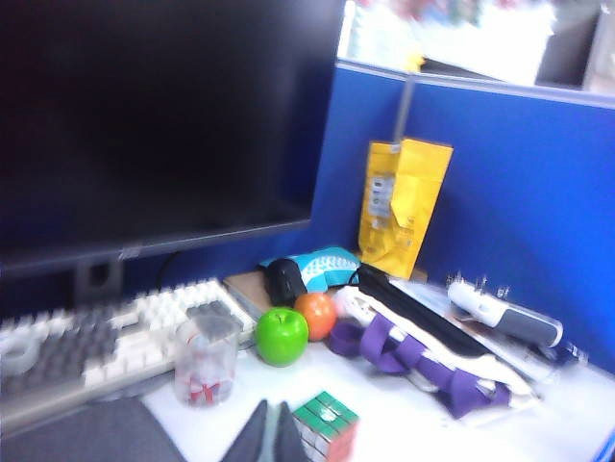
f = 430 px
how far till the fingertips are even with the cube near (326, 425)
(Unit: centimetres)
Looks like 24.2 cm.
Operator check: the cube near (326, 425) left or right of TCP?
Easy: right.
